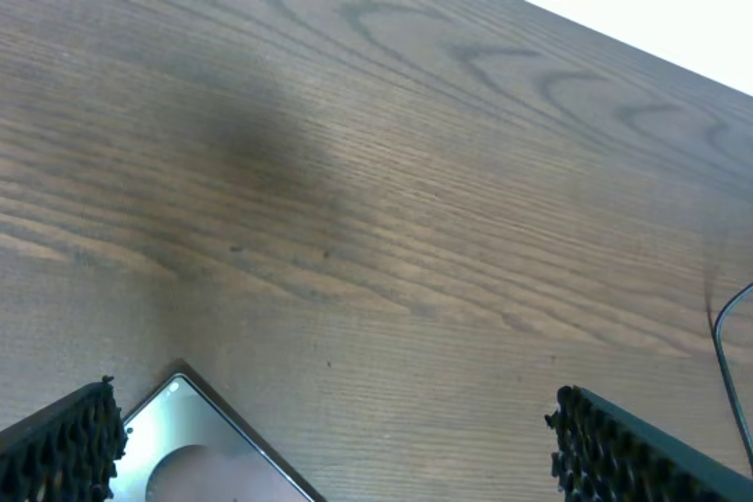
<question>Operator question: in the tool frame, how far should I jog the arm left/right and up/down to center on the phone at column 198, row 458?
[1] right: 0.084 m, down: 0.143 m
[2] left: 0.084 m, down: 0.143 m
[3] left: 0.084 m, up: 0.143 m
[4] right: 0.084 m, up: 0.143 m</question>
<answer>[2] left: 0.084 m, down: 0.143 m</answer>
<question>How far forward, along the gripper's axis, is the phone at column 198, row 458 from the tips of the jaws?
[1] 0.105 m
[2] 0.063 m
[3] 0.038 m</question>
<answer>[1] 0.105 m</answer>
